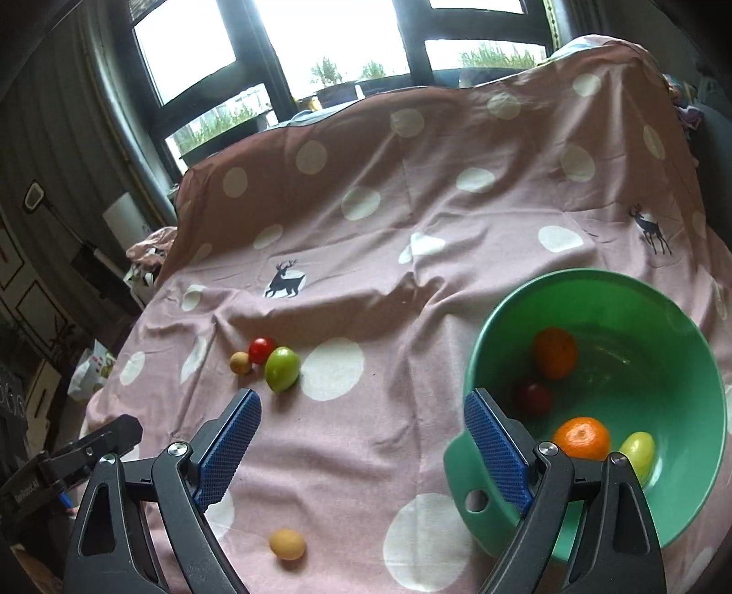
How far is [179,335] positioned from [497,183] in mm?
572

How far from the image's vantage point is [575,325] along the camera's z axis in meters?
0.194

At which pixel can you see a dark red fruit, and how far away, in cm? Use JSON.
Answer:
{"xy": [531, 399], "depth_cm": 17.6}

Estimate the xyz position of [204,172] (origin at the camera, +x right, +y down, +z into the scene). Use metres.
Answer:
(-0.382, -0.336, 0.530)

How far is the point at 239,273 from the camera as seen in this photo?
18.06 inches

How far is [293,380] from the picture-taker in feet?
0.872

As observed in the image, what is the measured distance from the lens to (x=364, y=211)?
0.445 m

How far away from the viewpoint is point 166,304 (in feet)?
1.533

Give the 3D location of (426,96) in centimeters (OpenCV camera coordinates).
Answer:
(12.2, -43.5, 43.3)

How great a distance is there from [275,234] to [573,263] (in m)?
0.502

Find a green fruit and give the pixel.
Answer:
(637, 449)

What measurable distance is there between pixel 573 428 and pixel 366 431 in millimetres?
159

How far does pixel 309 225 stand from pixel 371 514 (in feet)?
1.462

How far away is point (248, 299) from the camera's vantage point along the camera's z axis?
0.347 meters

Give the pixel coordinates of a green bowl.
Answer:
(686, 338)

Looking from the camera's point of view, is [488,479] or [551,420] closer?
[488,479]

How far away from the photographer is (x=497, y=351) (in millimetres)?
178

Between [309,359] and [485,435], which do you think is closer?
[485,435]

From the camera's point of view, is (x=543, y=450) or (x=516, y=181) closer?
(x=543, y=450)

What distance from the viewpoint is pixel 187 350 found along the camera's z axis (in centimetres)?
34.9
